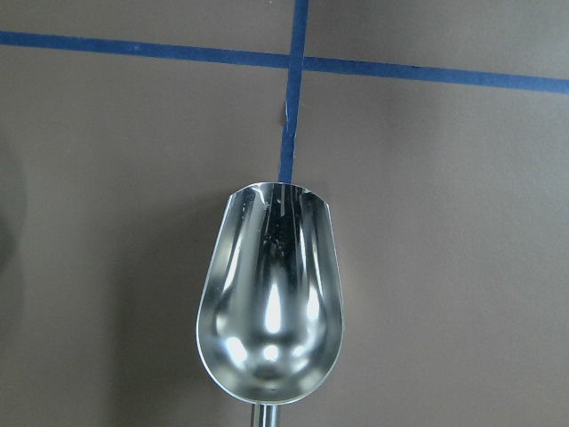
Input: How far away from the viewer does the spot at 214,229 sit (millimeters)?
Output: 310
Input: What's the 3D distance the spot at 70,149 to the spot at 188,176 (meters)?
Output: 0.090
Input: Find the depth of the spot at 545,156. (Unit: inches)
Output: 12.1
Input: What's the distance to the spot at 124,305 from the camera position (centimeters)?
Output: 31.3
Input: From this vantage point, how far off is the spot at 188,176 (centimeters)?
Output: 30.9
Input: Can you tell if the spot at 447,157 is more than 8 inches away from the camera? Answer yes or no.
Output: yes
